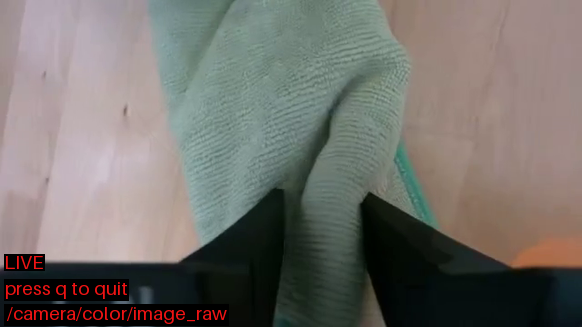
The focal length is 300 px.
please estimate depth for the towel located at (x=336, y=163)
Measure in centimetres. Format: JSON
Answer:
{"value_cm": 10.2}
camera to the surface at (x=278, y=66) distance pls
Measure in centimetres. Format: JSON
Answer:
{"value_cm": 11.8}
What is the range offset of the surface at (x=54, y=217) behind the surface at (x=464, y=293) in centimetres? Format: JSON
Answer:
{"value_cm": 15.4}
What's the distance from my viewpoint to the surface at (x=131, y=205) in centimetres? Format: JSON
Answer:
{"value_cm": 18.8}
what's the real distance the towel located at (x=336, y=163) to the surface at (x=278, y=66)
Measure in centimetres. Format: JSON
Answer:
{"value_cm": 4.7}
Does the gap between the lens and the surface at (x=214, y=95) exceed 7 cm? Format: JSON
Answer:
{"value": true}
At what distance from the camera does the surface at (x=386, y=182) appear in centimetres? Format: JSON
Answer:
{"value_cm": 11.4}
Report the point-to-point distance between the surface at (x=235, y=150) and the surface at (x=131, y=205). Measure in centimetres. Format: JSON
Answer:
{"value_cm": 10.7}
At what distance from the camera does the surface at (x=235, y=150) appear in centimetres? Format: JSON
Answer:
{"value_cm": 12.2}
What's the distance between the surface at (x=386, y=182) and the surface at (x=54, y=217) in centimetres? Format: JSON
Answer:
{"value_cm": 22.2}
